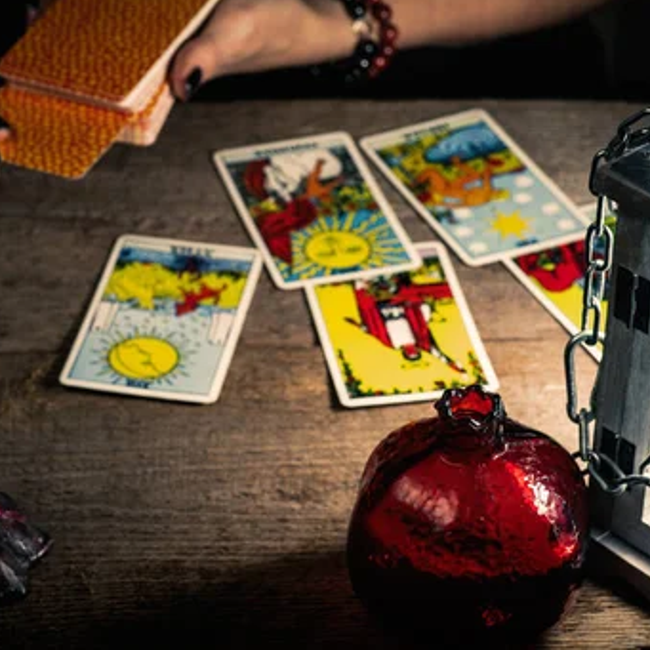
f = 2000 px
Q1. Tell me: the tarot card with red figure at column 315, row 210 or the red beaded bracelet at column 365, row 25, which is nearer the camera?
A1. the tarot card with red figure

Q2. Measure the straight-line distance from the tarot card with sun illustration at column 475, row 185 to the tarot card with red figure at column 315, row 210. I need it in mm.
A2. 85 millimetres

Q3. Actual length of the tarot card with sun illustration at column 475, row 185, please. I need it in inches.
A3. 4.6 inches

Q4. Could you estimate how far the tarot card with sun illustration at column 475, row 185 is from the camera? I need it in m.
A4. 1.029 metres

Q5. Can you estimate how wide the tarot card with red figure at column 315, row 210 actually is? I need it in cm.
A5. 7.9 centimetres

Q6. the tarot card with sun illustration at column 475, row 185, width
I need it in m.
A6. 0.065 metres

